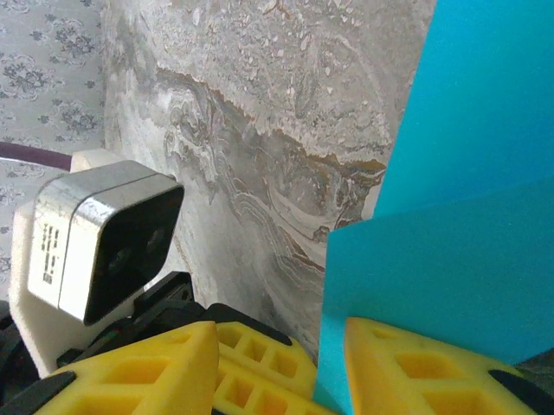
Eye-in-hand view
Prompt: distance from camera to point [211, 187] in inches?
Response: 8.3

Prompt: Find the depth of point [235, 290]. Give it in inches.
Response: 7.7

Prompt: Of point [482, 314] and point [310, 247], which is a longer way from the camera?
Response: point [310, 247]

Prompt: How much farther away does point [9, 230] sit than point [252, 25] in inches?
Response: 14.5

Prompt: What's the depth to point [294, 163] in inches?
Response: 5.5

